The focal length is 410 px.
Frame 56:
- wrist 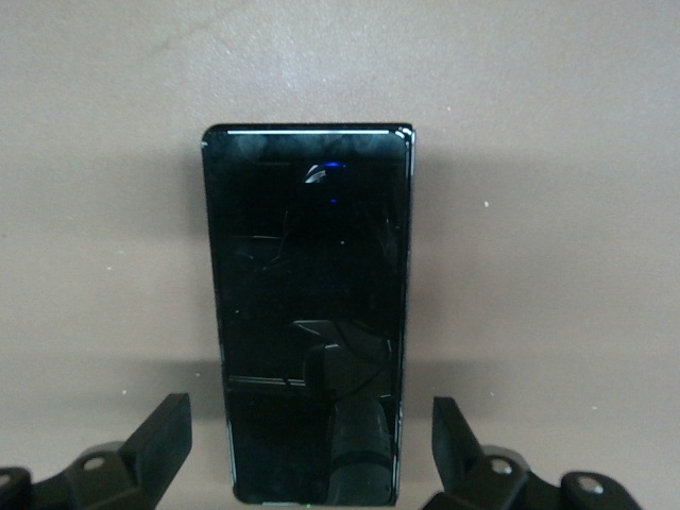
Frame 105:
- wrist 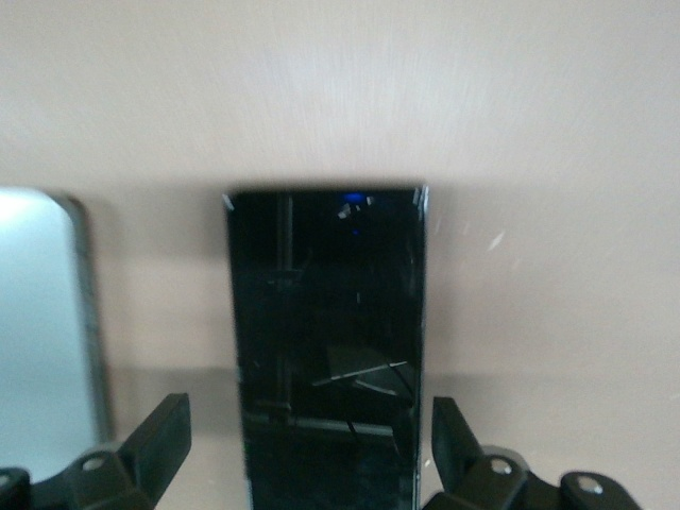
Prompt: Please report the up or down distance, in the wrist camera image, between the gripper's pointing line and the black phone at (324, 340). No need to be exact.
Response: Up: 3 centimetres.

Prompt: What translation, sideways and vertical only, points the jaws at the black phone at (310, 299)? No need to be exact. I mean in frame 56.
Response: Left: 0 centimetres and up: 5 centimetres.

